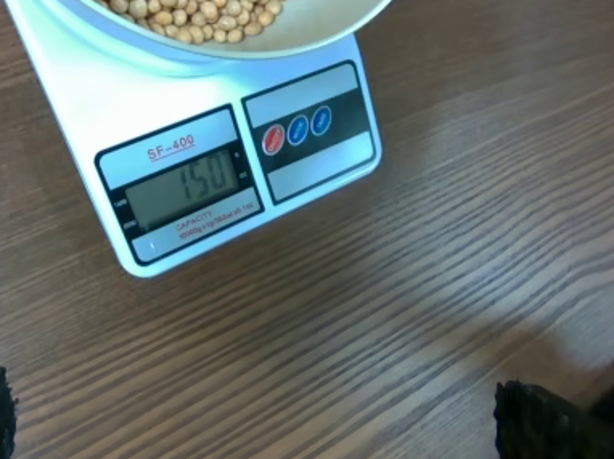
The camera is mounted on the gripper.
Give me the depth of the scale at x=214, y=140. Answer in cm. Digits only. 24.3
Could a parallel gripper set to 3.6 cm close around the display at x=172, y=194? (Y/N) Y
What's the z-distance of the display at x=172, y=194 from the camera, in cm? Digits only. 23.9
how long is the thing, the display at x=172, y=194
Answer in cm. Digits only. 5.0
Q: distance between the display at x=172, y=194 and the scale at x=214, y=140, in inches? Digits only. 1.3
